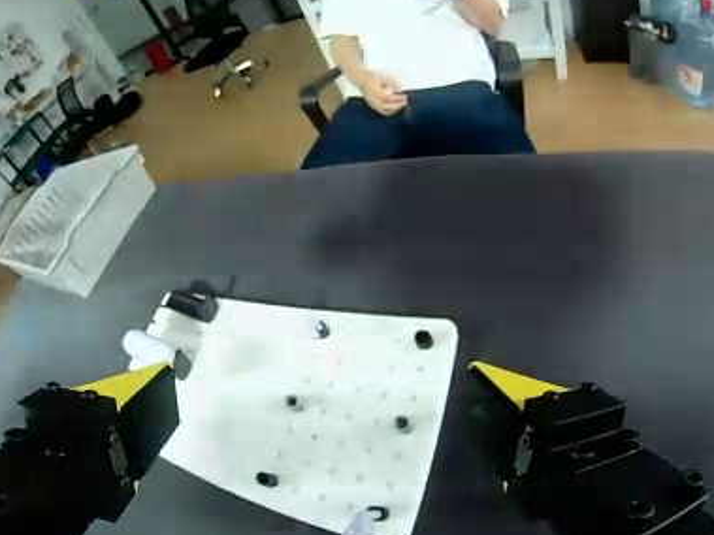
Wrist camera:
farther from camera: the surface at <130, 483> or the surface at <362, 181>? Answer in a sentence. Out of the surface at <130, 483> and the surface at <362, 181>, the one further from the camera is the surface at <362, 181>.
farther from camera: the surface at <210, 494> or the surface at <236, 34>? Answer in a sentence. Out of the surface at <210, 494> and the surface at <236, 34>, the one further from the camera is the surface at <236, 34>.
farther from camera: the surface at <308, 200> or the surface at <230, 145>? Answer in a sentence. Out of the surface at <308, 200> and the surface at <230, 145>, the one further from the camera is the surface at <230, 145>.
